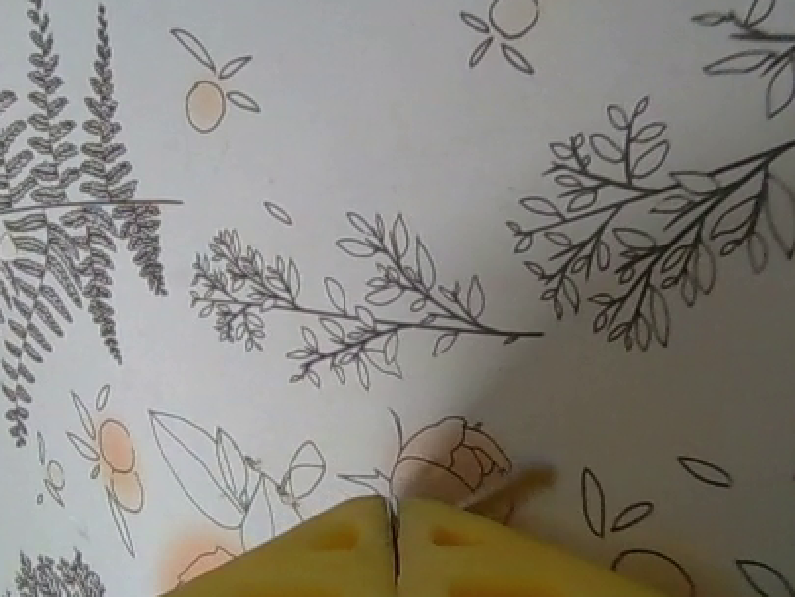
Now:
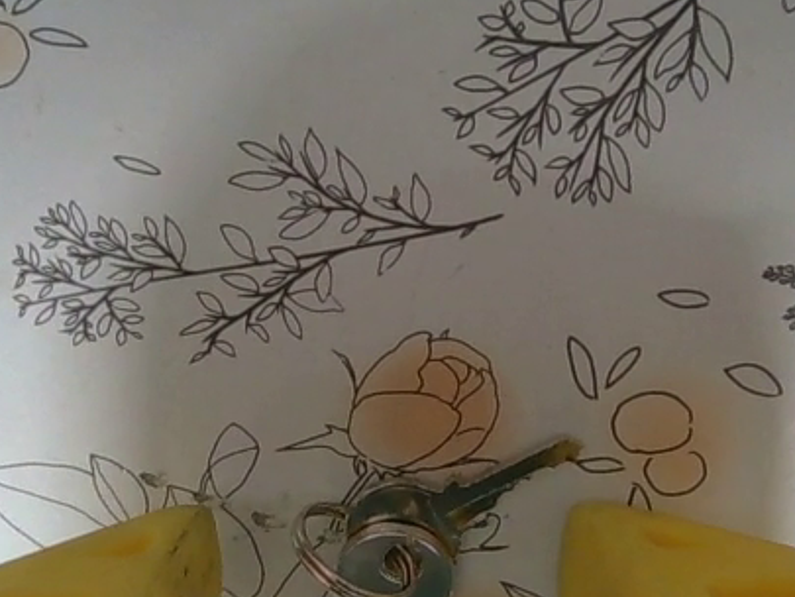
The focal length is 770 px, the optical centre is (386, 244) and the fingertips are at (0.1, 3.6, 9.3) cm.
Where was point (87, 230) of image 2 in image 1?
[240, 255]
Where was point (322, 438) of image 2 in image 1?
[370, 479]
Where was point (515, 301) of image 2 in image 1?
[541, 417]
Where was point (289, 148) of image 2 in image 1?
[382, 226]
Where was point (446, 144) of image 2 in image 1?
[505, 255]
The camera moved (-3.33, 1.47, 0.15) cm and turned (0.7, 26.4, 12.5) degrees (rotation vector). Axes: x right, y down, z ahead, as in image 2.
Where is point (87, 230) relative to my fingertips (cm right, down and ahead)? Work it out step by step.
In image 1: (240, 255)
Lens distortion: small
Without the rotation = (240, 255) rotated by (-0.7, -26.4, -12.5) degrees = (-185, 352)
Disparity in x = -185 - 87 = -272 px
Pixels from centre = -185 - 386 = -571 px
Depth = (focal length × move right - pixels from centre × move ahead) / disparity = (770 × (-3.33) - (-571) × 0.15) / (-272) = (-2564.1 - (-85.65)) / (-272) = -2478.45 / (-272) = 9.1 cm
Right of the camera = (x - centre x) × depth / focal length = (87 - 386) × 9.1 / 770 = -3.5 cm
Down from the camera = (y - centre y) × depth / focal length = (230 - 244) × 9.1 / 770 = -0.2 cm
Offset = (right, down, depth) - fingertips = (-3.5, -0.2, 9.1) - (0.1, 3.6, 9.3) = (-3.6, -3.8, -0.2) cm
Between the fingers? no
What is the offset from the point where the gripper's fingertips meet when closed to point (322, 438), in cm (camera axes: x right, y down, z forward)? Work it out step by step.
In image 1: (370, 479)
Lens distortion: small
Without the rotation = (370, 479) rotated by (-0.7, -26.4, -12.5) degrees = (49, 555)
Disparity in x = 49 - 322 = -273 px
Pixels from centre = 49 - 386 = -337 px
Depth = (focal length × move right - pixels from centre × move ahead) / disparity = (770 × (-3.33) - (-337) × 0.15) / (-273) = (-2564.1 - (-50.55)) / (-273) = -2513.55 / (-273) = 9.2 cm
Right of the camera = (x - centre x) × depth / focal length = (322 - 386) × 9.2 / 770 = -0.8 cm
Down from the camera = (y - centre y) × depth / focal length = (438 - 244) × 9.2 / 770 = 2.3 cm
Offset = (right, down, depth) - fingertips = (-0.8, 2.3, 9.2) - (0.1, 3.6, 9.3) = (-0.9, -1.3, -0.1) cm
Between the fingers? maybe
